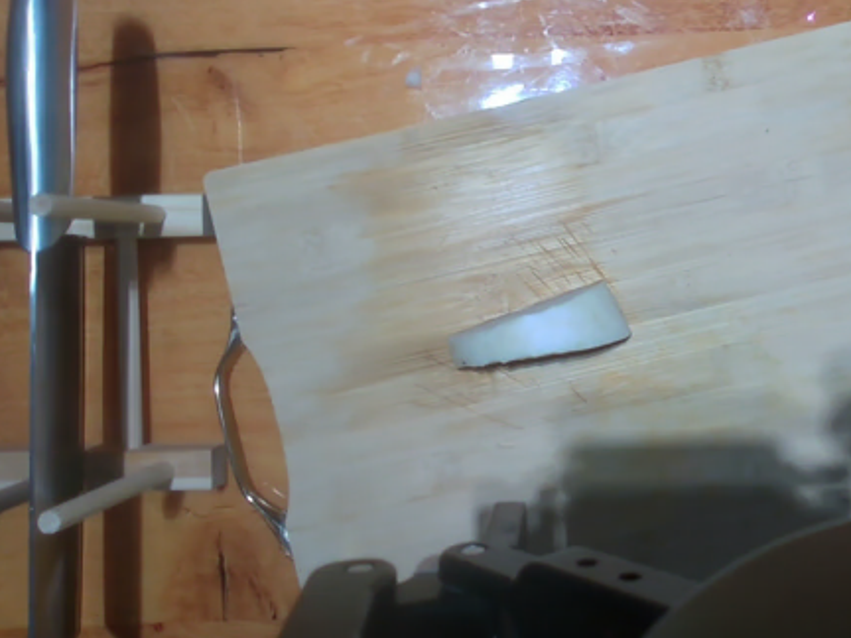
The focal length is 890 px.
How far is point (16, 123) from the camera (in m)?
0.328
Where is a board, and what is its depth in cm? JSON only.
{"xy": [725, 182], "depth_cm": 40.7}
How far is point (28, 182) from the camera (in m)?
0.327
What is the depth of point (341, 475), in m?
0.411
